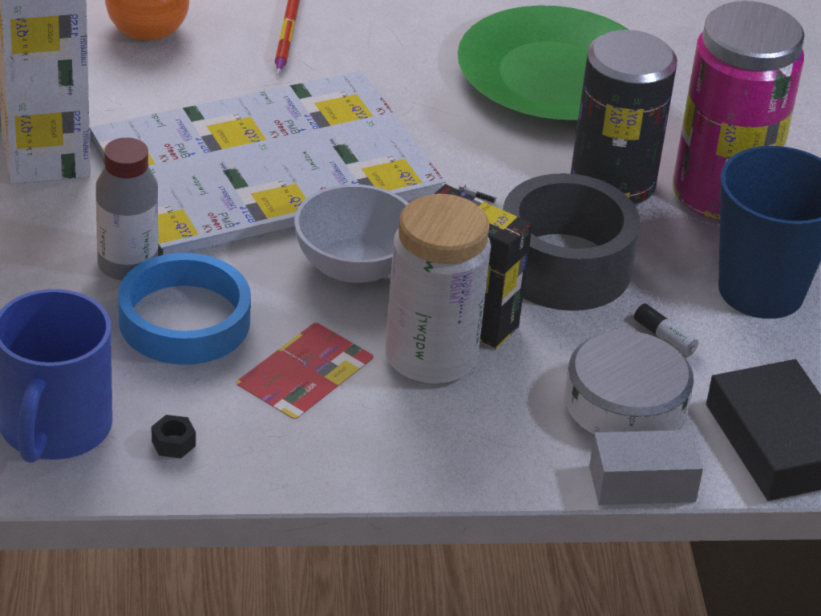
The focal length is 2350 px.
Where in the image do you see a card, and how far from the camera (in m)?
[305,370], 1.609 m

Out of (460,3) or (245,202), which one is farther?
(460,3)

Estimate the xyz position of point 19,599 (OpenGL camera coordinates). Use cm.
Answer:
(-44.1, -32.9, -264.9)

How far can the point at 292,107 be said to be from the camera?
1823 millimetres

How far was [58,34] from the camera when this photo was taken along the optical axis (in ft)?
5.473

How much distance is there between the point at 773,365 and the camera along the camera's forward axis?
1604 mm

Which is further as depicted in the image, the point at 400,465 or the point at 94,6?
the point at 94,6

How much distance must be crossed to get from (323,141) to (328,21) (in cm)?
18.3

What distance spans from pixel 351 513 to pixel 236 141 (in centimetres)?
38.9

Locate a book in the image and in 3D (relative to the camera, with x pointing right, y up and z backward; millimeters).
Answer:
[269,158], at (-106, 113, -1771)

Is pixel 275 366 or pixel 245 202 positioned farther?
pixel 245 202

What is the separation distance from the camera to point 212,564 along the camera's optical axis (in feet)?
8.891

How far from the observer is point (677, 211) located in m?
1.775

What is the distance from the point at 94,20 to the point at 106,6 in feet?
0.123

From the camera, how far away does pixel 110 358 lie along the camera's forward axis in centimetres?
151.6

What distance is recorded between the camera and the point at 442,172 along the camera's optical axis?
179.2 cm

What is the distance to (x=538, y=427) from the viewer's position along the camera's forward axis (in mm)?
1583

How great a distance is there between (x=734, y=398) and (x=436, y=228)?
0.761ft

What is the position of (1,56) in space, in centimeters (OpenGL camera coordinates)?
(-29.7, 18.2, -170.1)
